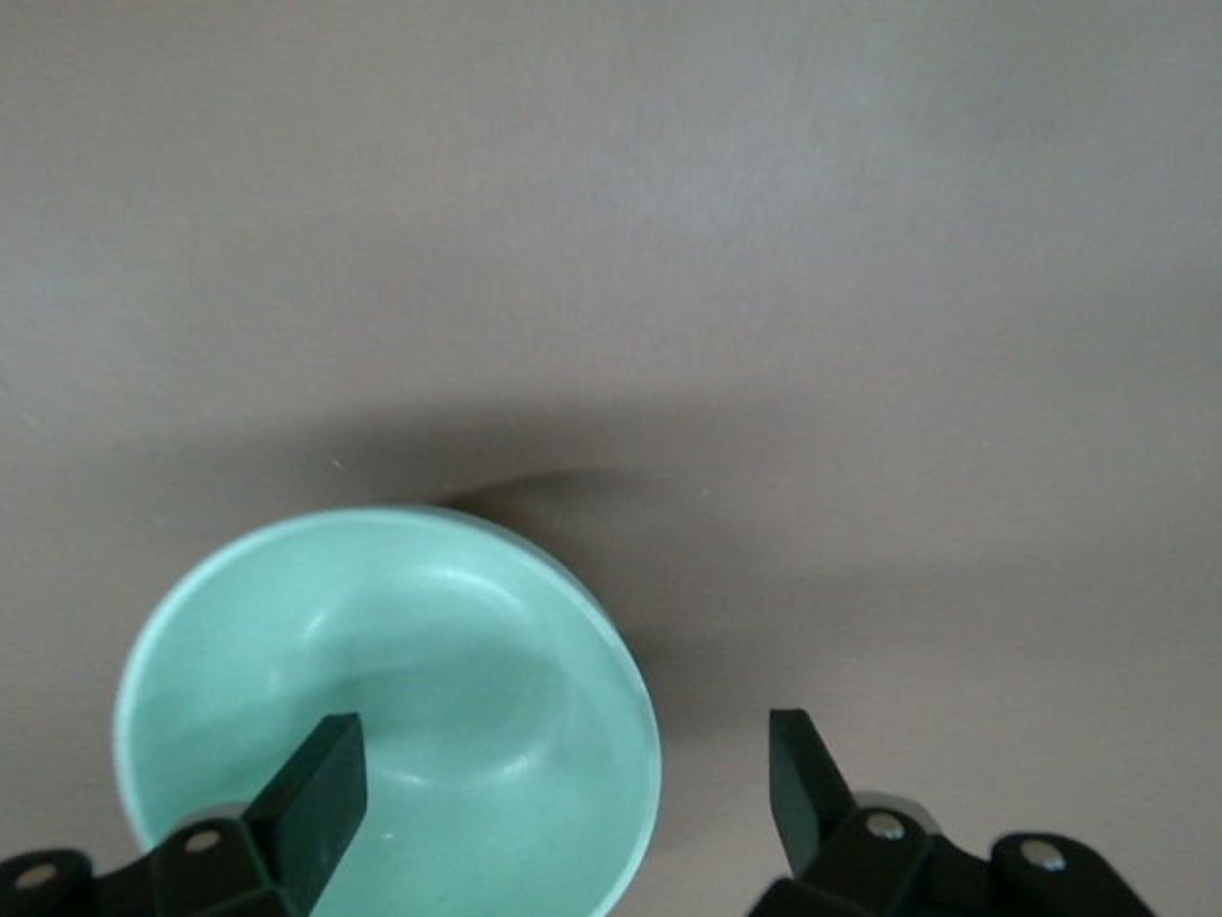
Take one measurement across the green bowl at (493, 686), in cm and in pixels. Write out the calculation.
Physical size ≈ 13.9 cm
Opposite edges: (117, 712), (652, 712)
Size in pixels = 652 - 117 = 535 px
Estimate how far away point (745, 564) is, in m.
0.22
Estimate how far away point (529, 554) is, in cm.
17.5
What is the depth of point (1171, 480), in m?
0.21
